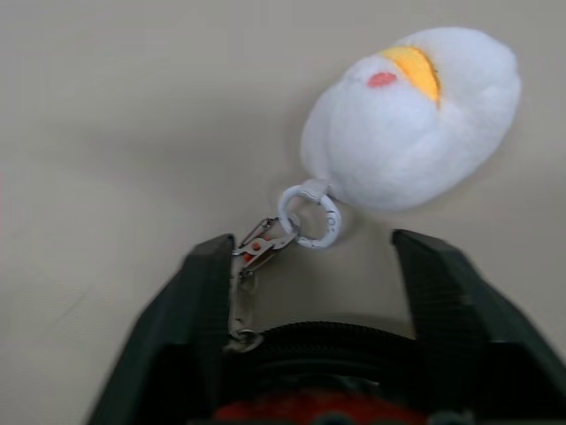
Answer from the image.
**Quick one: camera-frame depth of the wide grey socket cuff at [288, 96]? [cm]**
I can't find the wide grey socket cuff in this picture.

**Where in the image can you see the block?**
I'd need a view that shows the block, and this one doesn't.

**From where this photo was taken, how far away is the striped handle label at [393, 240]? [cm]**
I'd need a view that shows the striped handle label, and this one doesn't.

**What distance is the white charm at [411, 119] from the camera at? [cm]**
8.7 centimeters

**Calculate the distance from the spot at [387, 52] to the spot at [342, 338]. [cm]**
8.0 centimeters

